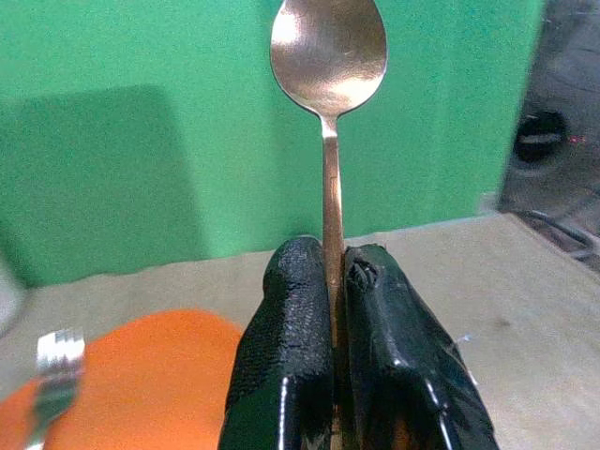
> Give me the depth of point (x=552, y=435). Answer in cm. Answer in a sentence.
Point (x=552, y=435) appears at a camera distance of 23.0 centimetres.
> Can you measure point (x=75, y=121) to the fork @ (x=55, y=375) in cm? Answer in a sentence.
The Euclidean distance from point (x=75, y=121) to the fork @ (x=55, y=375) measures 20.3 centimetres.
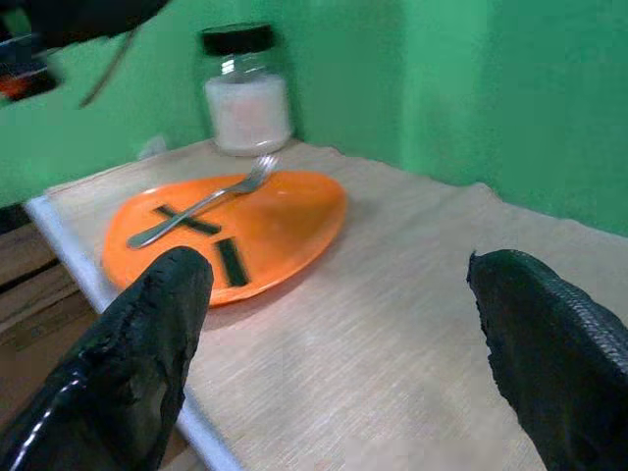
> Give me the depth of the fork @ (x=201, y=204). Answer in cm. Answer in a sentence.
The fork @ (x=201, y=204) appears at a camera distance of 40.8 centimetres.
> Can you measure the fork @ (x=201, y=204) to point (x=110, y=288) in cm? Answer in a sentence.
The Euclidean distance from the fork @ (x=201, y=204) to point (x=110, y=288) measures 12.1 centimetres.
